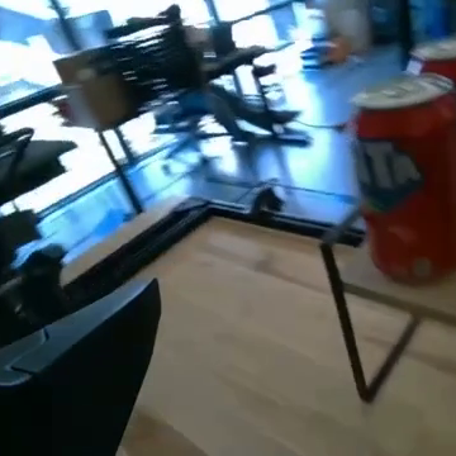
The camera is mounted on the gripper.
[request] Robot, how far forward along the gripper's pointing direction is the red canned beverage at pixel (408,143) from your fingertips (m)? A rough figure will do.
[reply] 0.13 m
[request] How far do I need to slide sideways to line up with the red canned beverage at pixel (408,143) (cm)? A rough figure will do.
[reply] Right 6 cm
